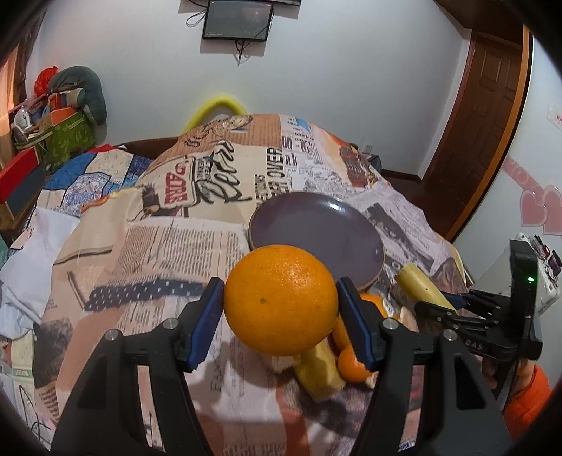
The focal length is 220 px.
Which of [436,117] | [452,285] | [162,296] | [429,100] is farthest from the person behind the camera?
[436,117]

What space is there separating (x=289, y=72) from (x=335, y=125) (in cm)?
56.4

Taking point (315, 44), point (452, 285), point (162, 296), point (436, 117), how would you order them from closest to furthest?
point (162, 296) < point (452, 285) < point (315, 44) < point (436, 117)

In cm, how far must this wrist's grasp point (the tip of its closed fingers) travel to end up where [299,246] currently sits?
15.9

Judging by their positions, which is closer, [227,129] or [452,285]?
[452,285]

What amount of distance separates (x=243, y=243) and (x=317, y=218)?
12.8 cm

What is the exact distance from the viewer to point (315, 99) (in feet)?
4.452

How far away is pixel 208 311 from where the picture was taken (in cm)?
8.7

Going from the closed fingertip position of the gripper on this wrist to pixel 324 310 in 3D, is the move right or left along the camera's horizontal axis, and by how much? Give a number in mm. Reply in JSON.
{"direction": "right", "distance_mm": 21}

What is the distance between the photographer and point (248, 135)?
22.19 inches

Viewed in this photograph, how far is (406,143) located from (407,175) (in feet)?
1.366

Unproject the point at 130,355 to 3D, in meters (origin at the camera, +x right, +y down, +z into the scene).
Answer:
(-0.058, 0.050, 0.056)

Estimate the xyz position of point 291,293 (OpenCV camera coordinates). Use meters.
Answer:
(0.005, 0.031, 0.097)

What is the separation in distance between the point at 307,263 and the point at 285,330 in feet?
0.115

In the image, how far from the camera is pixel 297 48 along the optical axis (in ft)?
3.485

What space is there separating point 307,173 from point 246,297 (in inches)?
17.99

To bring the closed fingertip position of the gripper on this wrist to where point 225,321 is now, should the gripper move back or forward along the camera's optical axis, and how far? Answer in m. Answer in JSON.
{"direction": "forward", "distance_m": 0.059}

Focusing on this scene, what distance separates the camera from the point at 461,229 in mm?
1061

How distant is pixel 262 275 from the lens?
0.102m

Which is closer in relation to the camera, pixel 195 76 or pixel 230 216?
pixel 230 216

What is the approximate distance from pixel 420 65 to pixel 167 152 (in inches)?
80.54

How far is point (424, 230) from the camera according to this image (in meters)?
0.396

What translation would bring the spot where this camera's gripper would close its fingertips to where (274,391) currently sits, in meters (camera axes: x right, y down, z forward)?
(-0.006, 0.107, 0.016)

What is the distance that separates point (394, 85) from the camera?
1.325 metres

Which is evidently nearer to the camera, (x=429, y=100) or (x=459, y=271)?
(x=459, y=271)

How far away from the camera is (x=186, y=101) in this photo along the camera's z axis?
1159mm

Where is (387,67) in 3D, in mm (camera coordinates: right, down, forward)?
(837, -1259, 1209)
